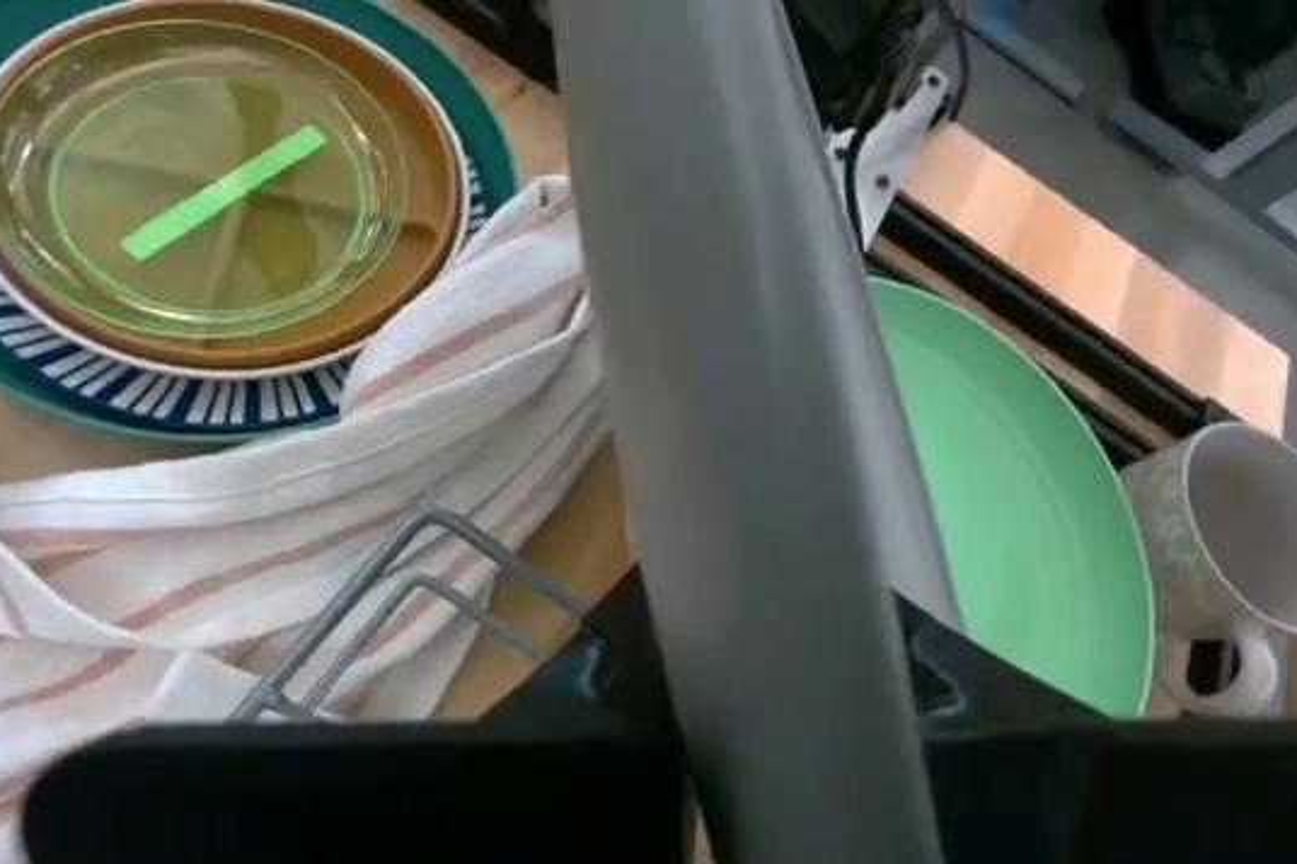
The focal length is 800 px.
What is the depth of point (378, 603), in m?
0.306
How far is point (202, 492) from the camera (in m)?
0.274
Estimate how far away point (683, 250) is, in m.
0.061
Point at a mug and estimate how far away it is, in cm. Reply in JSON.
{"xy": [1247, 543], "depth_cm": 40.5}
